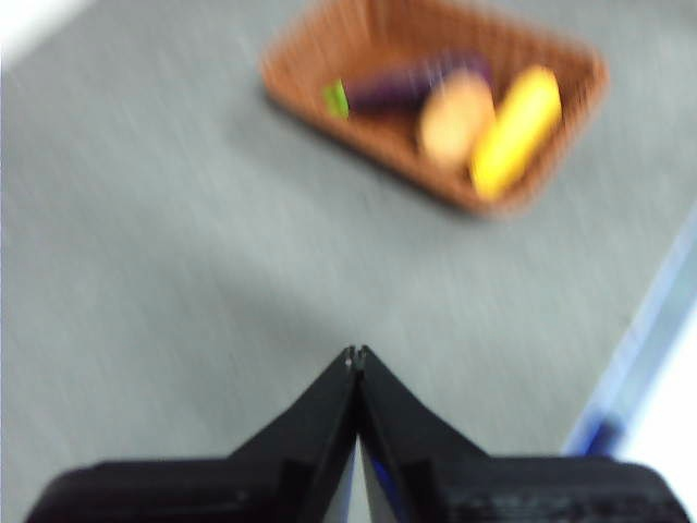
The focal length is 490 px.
In the real world, how wide is the corn cob? Roughly is fine. Say it as you would aloud.
Answer:
Five centimetres.
Compute the depth of the basket in camera coordinates. Roughly is fine. Say it as you would aloud.
Answer:
Forty-eight centimetres.
Work out how far the corn cob is from the camera's viewpoint. Roughly is fine. Say it as you would aloud.
Answer:
Forty-four centimetres.
